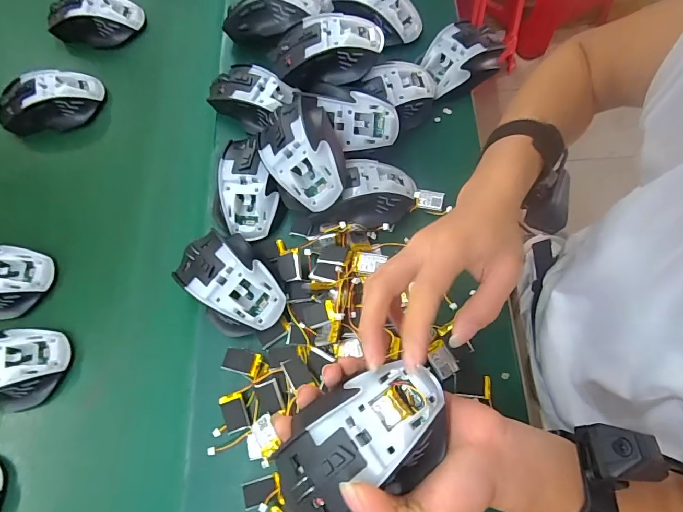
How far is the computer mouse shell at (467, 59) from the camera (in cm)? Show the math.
Opposite edges: (419, 61), (503, 61)
Real size ~ 9.5 cm
Size in pixels = 503 - 419 = 84 px
Focal length ~ 400 px
Depth = focal length * real size / size in pixels = 400 * 9.5 / 84 = 45.2 cm
